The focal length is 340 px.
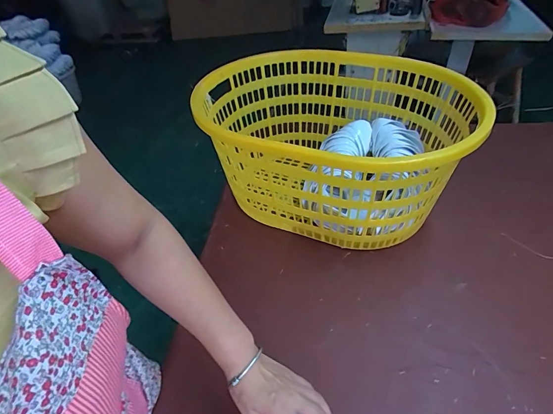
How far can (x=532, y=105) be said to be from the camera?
1878 millimetres

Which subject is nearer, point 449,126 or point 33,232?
point 33,232

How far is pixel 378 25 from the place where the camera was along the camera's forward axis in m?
1.503

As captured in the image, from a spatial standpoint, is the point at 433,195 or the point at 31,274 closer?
the point at 31,274

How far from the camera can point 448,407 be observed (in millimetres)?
541

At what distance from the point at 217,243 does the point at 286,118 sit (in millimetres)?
437

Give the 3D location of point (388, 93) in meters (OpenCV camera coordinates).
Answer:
(0.279, -0.283, 0.855)

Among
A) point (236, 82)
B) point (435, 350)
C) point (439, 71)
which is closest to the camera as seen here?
point (435, 350)

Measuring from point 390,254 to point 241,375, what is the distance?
1.471 ft

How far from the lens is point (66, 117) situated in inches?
8.25

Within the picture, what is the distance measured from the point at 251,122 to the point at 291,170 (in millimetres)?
395

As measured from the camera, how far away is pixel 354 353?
0.612 metres

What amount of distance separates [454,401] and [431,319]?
0.463ft

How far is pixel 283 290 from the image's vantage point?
72.4 centimetres

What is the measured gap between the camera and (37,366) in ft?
0.603

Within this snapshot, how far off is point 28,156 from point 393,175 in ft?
1.683

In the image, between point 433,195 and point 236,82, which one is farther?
point 236,82

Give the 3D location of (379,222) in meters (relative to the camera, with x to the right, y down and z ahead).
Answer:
(0.208, 0.031, 0.691)

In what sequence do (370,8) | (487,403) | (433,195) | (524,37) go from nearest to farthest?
(487,403), (433,195), (524,37), (370,8)

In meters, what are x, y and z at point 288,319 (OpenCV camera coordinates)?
(0.024, 0.221, 0.676)

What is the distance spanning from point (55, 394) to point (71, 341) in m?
0.029

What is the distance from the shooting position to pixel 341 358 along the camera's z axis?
60.7 centimetres

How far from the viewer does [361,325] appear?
648mm
